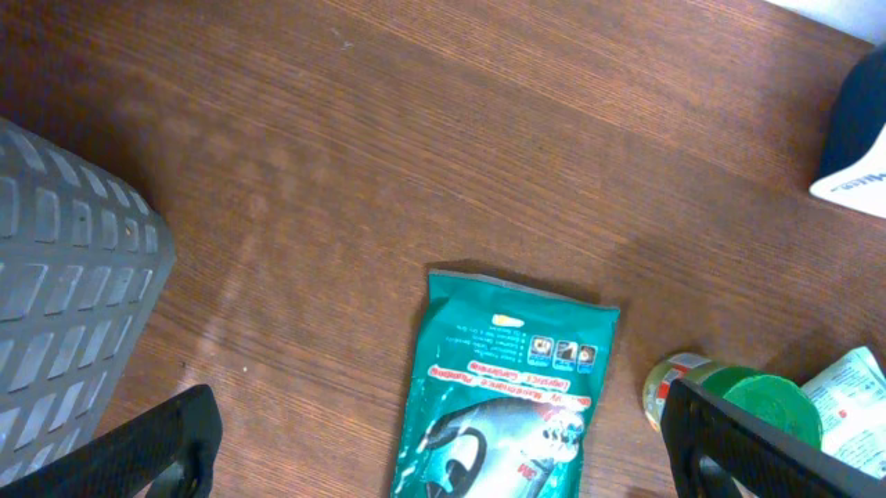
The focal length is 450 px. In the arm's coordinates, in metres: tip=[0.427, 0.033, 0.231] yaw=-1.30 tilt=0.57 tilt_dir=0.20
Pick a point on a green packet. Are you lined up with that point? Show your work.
Green packet: at (515, 340)
Going straight down, the gripper lands at: (427, 331)
Offset right in the image ≈ 0.062 m
Offset up in the image ≈ -0.005 m
Image right, in the arm's axes = (cos(yaw), sin(yaw)) = (cos(-1.30), sin(-1.30)) = (0.267, -0.964)
Image up, in the arm's axes = (-sin(yaw), cos(yaw)) = (0.964, 0.267)
Move = offset right * image right + offset up * image up = 0.062 * (0.267, -0.964) + (-0.005) * (0.964, 0.267) = (0.012, -0.061) m
Goal = tip + move = (0.427, 0.033) + (0.012, -0.061) = (0.439, -0.028) m
Length of the move = sqrt(0.012^2 + (-0.061)^2) = 0.062 m
Lined up (within 0.02 m)? 0.062 >= 0.02, so no
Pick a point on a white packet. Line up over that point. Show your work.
White packet: at (847, 389)
Going straight down, the gripper lands at: (427, 331)
Offset right in the image ≈ 0.300 m
Offset up in the image ≈ -0.037 m
Image right, in the arm's axes = (cos(yaw), sin(yaw)) = (cos(-1.30), sin(-1.30)) = (0.267, -0.964)
Image up, in the arm's axes = (-sin(yaw), cos(yaw)) = (0.964, 0.267)
Move = offset right * image right + offset up * image up = 0.300 * (0.267, -0.964) + (-0.037) * (0.964, 0.267) = (0.044, -0.299) m
Goal = tip + move = (0.427, 0.033) + (0.044, -0.299) = (0.471, -0.266) m
Length of the move = sqrt(0.044^2 + (-0.299)^2) = 0.302 m
Lined up already (within 0.02 m)? 0.302 >= 0.02, so no
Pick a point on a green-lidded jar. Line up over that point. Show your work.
Green-lidded jar: at (757, 392)
Going straight down, the gripper lands at: (427, 331)
Offset right in the image ≈ 0.190 m
Offset up in the image ≈ -0.028 m
Image right, in the arm's axes = (cos(yaw), sin(yaw)) = (cos(-1.30), sin(-1.30)) = (0.267, -0.964)
Image up, in the arm's axes = (-sin(yaw), cos(yaw)) = (0.964, 0.267)
Move = offset right * image right + offset up * image up = 0.190 * (0.267, -0.964) + (-0.028) * (0.964, 0.267) = (0.024, -0.191) m
Goal = tip + move = (0.427, 0.033) + (0.024, -0.191) = (0.451, -0.158) m
Length of the move = sqrt(0.024^2 + (-0.191)^2) = 0.193 m
Lined up already (within 0.02 m)? 0.193 >= 0.02, so no
